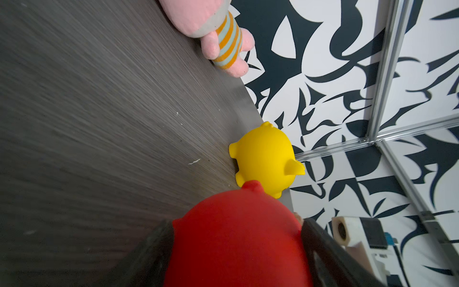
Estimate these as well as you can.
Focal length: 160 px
### What is the projected distance from the fingertips to the yellow piggy bank along the approach direction?
around 15.3 cm

### left or right of the jaws: the yellow piggy bank
right

